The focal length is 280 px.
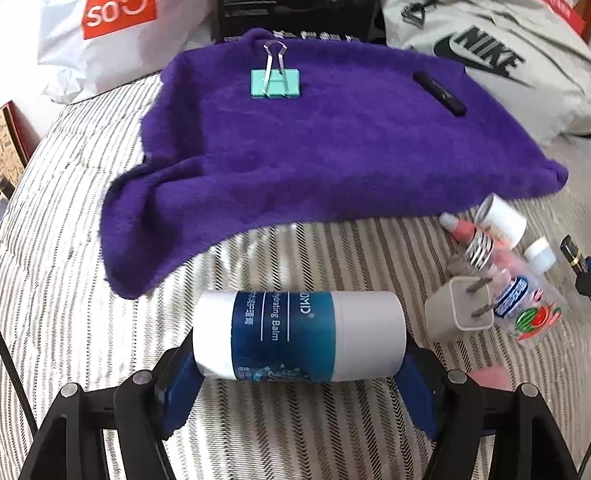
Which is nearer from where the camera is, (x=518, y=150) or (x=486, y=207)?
(x=486, y=207)

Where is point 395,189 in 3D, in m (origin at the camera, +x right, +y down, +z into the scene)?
(0.055, -0.028, 0.144)

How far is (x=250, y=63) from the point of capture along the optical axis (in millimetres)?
237

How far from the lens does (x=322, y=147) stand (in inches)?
7.41

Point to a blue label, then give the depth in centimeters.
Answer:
(298,335), 8.8 centimeters

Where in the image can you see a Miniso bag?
(119,7)

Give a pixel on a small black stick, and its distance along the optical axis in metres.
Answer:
(438,93), 0.245 metres

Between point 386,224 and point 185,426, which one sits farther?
point 386,224

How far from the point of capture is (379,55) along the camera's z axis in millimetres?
254

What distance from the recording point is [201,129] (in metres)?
0.192

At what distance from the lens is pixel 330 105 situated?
0.718 feet

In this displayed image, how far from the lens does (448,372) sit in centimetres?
7.1

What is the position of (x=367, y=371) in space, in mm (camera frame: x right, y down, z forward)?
(25, 47, 87)

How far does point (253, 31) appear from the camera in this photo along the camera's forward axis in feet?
0.757

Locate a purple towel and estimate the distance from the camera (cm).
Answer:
[325,145], 19.0 cm

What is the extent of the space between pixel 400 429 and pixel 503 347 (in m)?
0.083

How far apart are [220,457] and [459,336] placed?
0.127 m

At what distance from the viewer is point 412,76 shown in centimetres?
27.0

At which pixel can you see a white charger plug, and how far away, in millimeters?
[459, 313], 109 millimeters

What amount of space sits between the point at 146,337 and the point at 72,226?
111mm

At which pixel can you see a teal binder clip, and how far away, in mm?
(274,82), 216 mm

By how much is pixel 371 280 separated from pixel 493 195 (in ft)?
0.354

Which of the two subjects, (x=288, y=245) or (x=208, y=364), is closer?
(x=208, y=364)
